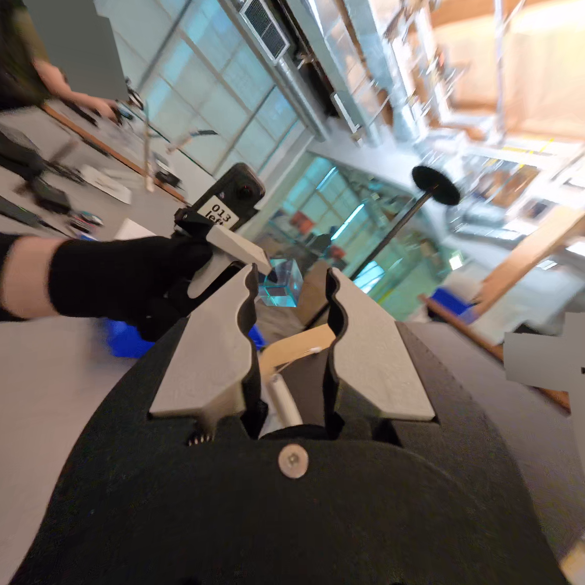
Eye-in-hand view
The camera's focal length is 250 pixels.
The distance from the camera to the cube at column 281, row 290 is 6.3 inches.
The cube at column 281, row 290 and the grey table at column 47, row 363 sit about 15.0 inches from each other.
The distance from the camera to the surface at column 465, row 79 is 106.1 inches.
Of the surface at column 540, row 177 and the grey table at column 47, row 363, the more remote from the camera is the surface at column 540, row 177.
